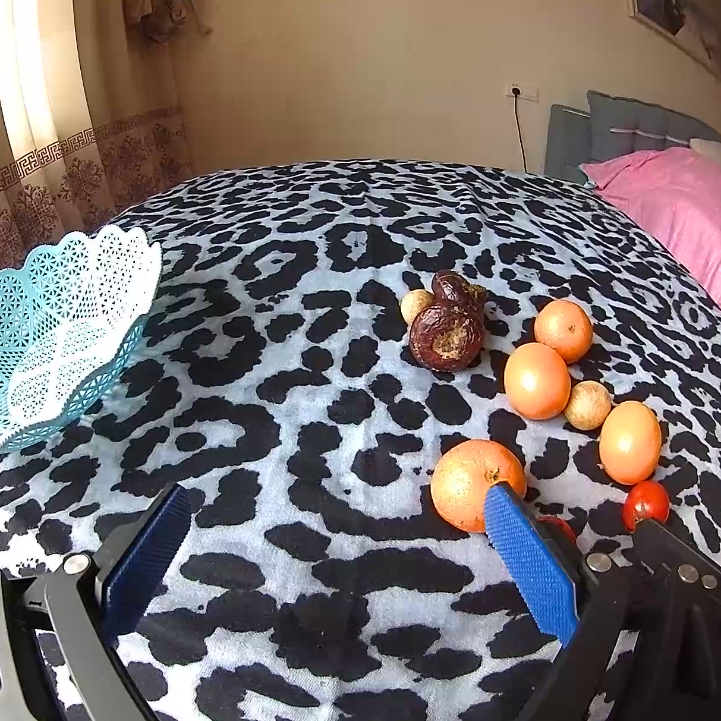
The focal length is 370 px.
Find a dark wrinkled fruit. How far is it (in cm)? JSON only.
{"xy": [445, 331], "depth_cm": 18.4}
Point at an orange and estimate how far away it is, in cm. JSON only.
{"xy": [475, 465], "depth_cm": 13.0}
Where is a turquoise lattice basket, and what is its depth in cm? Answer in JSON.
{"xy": [52, 331], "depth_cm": 23.7}
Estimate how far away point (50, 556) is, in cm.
12.3
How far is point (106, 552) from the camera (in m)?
0.068
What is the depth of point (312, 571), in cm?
13.0
